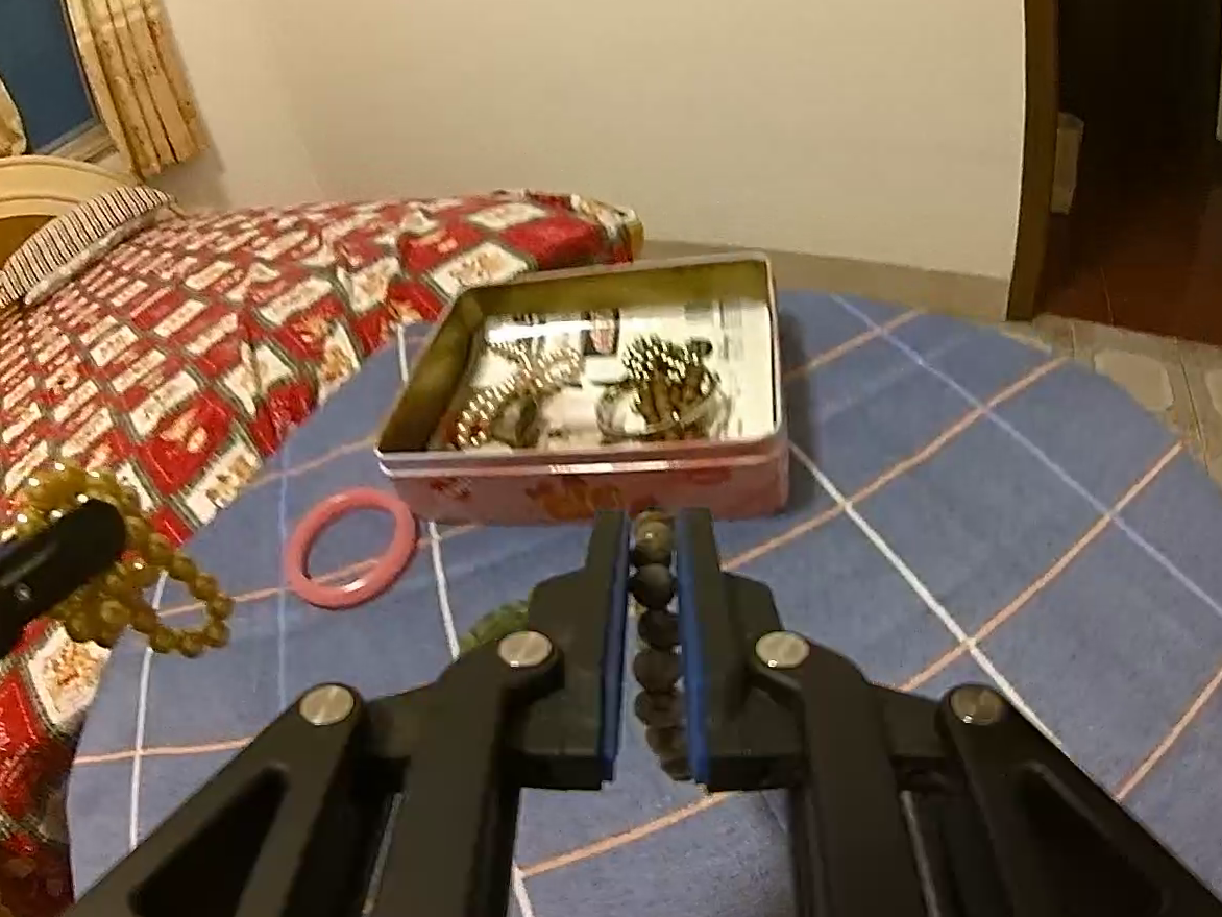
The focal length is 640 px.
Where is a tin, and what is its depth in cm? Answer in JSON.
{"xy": [597, 477], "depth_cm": 27.5}
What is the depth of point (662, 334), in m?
0.392
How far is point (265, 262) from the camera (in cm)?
74.4
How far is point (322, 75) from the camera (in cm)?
189.4
